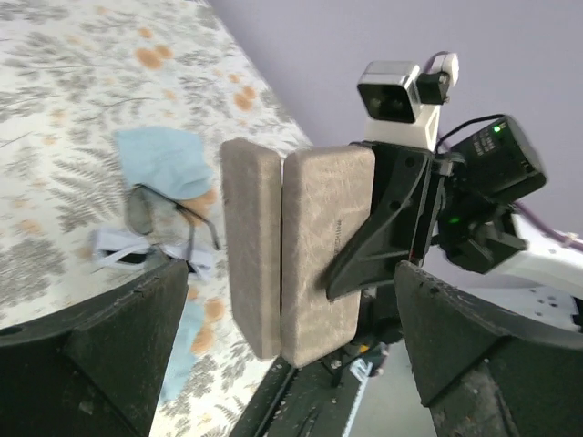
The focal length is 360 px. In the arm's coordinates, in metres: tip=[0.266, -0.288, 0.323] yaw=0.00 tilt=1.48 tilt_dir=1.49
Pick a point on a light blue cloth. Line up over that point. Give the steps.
Light blue cloth: at (162, 158)
Spot straight below the gripper: (82, 370)
Gap right in the picture ≈ 0.016 m
Gap up in the picture ≈ 0.286 m
Picture right, in the arm's axes = (cos(yaw), sin(yaw)) = (cos(0.00), sin(0.00)) = (1.000, 0.000)
Picture up, in the arm's axes = (-sin(yaw), cos(yaw)) = (0.000, 1.000)
Move = gap right × picture right + gap up × picture up = 0.016 × (1.000, 0.000) + 0.286 × (0.000, 1.000) = (0.016, 0.286) m
Target = tip + move = (0.266, -0.288) + (0.016, 0.286) = (0.282, -0.002) m
Length of the move = √(0.016² + 0.286²) = 0.286 m
Lined up before the move (within 0.02 m)? 0.286 ≥ 0.02, so no
